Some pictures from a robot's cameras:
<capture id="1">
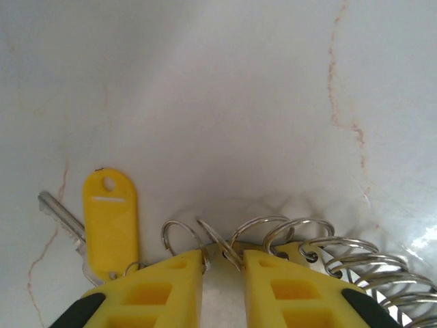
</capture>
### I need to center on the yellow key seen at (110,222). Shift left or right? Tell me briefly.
Left, that's it.

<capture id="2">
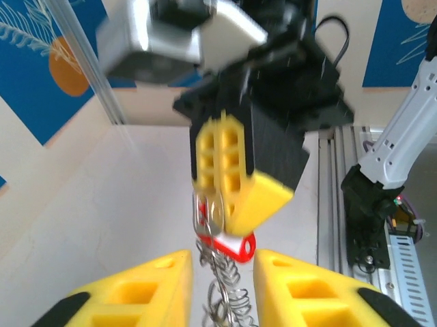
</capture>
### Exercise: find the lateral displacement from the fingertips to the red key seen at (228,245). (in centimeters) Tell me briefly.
0.4 centimetres to the right.

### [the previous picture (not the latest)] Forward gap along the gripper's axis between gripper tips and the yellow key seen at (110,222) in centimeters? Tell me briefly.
About 1.6 centimetres.

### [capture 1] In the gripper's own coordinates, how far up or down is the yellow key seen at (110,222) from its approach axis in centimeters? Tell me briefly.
Moving 0.5 centimetres up aligns it.

